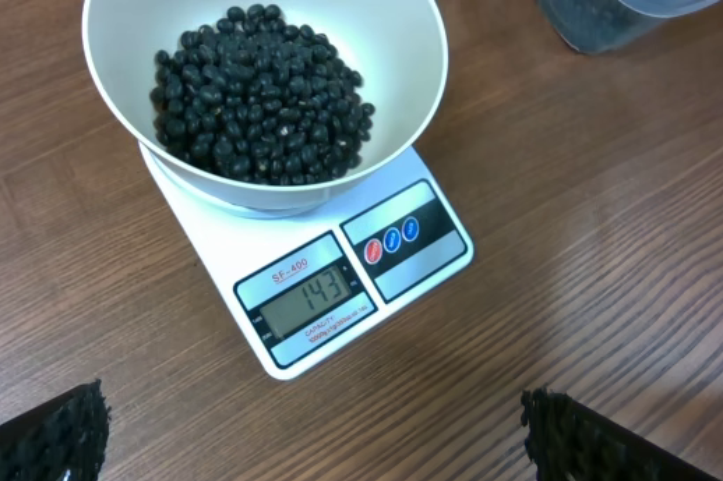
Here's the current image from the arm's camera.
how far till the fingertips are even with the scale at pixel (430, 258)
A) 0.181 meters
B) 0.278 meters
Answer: A
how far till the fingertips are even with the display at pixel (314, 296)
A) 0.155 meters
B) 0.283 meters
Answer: A
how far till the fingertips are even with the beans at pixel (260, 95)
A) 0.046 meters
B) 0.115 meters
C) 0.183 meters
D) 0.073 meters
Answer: C
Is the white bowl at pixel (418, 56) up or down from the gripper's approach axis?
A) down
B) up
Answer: B
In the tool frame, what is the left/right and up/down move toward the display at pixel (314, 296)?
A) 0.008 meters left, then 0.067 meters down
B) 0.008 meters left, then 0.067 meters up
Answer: A
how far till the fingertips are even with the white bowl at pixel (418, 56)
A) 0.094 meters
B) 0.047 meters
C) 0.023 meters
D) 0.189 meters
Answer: D
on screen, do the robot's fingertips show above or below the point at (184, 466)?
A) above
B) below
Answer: A
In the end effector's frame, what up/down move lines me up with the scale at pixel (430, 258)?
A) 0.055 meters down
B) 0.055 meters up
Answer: A
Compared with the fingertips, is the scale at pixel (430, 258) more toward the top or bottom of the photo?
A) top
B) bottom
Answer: A
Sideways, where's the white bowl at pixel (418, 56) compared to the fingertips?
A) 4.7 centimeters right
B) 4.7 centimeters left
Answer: A
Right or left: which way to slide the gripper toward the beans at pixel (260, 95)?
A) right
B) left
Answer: B
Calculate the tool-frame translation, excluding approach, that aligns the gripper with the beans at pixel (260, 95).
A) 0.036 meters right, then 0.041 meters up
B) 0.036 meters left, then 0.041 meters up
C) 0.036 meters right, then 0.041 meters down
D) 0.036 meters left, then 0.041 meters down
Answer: B
